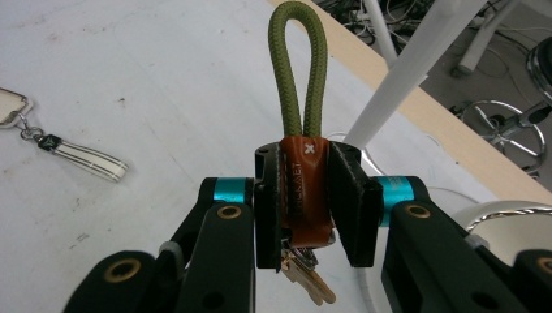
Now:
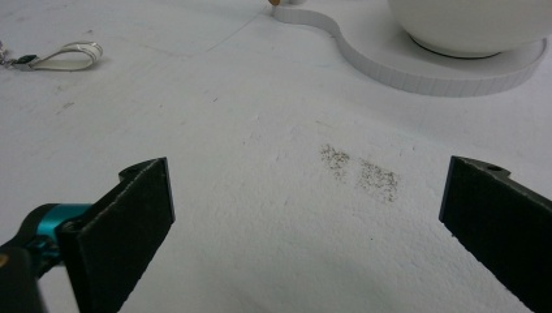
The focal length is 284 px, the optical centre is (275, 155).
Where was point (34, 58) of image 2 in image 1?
[59, 143]
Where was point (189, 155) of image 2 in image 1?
out of view
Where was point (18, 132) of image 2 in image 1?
[31, 264]
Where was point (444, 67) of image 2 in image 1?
out of view
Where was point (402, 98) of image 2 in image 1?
out of view
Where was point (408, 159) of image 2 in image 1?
out of view
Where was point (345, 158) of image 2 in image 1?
out of view
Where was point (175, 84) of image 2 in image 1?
hidden
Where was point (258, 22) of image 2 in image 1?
hidden
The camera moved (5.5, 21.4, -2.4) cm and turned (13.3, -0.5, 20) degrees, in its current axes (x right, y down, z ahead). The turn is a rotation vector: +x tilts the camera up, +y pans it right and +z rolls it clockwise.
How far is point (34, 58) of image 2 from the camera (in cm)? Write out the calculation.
Match in image 1: (59, 143)
Lens distortion: small
Without the rotation = (59, 143) rotated by (-13.3, 0.5, -20) degrees = (73, 286)
Disparity in y = 286 - 58 = 228 px
Pixels from centre = 286 - 155 = 131 px
Depth = (focal length * move down - pixels from centre * move ahead) / disparity = (284 * 21.4 - 131 * (-2.4)) / 228 = (6077.6 - (-314.4)) / 228 = 6392 / 228 = 28.0 cm
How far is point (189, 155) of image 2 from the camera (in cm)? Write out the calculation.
Match in image 1: out of view, so can't triangulate
Depth ≈ 19.0 cm
